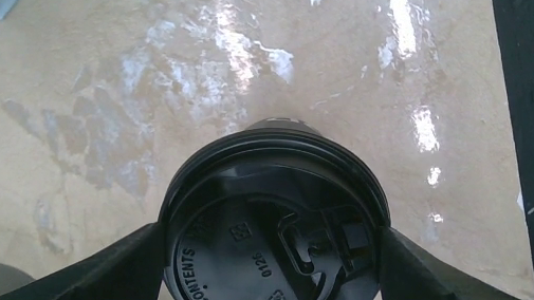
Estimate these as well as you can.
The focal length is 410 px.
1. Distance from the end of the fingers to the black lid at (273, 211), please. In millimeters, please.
12 mm
